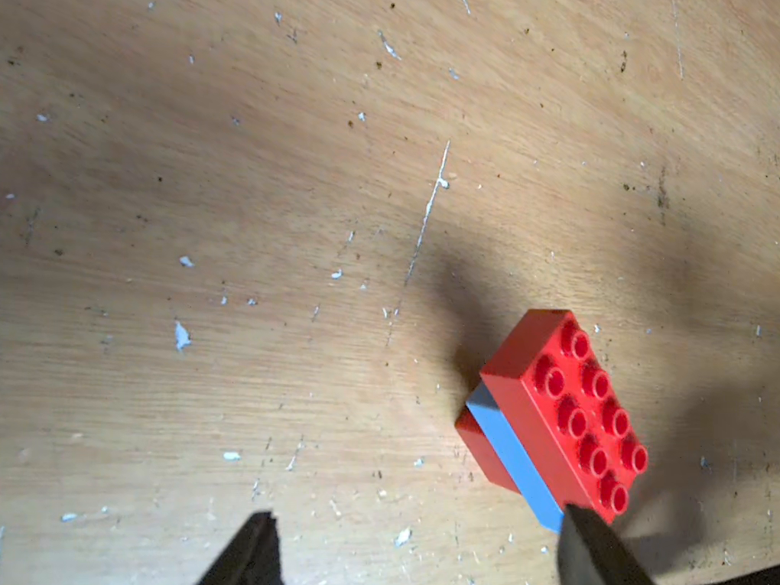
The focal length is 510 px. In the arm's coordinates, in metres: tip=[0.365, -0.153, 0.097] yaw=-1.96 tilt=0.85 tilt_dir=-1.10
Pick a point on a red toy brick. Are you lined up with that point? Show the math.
Red toy brick: pixel (544, 378)
Where the gripper would land if lowered vertically: (412, 534)
Error right in the image: about 0.069 m
Error up in the image: about 0.020 m
Image right, in the arm's axes = (cos(yaw), sin(yaw)) = (cos(-1.96), sin(-1.96)) = (-0.379, -0.925)
Image up, in the arm's axes = (-sin(yaw), cos(yaw)) = (0.925, -0.379)
Move = error right * image right + error up * image up = 0.069 * (-0.379, -0.925) + 0.020 * (0.925, -0.379) = (-0.008, -0.071) m
Target = tip + move = (0.365, -0.153) + (-0.008, -0.071) = (0.357, -0.224) m
Length of the move = sqrt((-0.008)^2 + (-0.071)^2) = 0.071 m
Lined up (within 0.02 m)? 0.071 >= 0.02, so no
